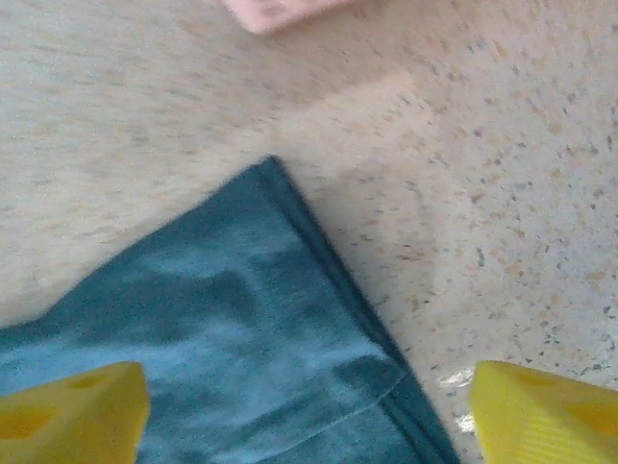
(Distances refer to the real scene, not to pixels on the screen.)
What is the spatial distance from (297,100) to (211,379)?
0.415ft

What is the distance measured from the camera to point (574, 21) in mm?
153

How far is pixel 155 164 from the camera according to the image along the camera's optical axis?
0.175 meters

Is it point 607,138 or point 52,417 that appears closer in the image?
point 52,417

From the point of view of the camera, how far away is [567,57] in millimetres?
155

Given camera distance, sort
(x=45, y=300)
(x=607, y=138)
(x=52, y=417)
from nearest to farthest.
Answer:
1. (x=52, y=417)
2. (x=607, y=138)
3. (x=45, y=300)

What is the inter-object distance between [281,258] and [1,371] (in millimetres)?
143

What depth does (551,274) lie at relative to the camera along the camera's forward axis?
0.540 feet

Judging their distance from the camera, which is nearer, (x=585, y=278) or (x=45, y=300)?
(x=585, y=278)

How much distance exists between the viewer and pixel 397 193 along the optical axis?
0.547ft

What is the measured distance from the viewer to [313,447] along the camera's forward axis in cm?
18.2

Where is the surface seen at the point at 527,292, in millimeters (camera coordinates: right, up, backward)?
(89, -25, -166)

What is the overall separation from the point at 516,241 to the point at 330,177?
79 mm

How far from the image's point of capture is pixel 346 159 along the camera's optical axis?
0.167 m

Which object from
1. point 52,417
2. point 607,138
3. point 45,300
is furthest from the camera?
point 45,300

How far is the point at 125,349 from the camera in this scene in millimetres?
171

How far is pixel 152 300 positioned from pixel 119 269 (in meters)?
0.020

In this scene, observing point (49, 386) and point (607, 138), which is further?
point (607, 138)

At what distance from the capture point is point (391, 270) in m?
0.170

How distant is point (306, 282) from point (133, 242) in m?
0.081

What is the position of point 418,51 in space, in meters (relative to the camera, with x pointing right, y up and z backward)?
(0.043, 0.071, -0.160)

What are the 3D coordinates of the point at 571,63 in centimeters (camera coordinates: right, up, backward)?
(10.0, 6.4, -15.5)

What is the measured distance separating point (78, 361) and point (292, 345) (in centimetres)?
9.5
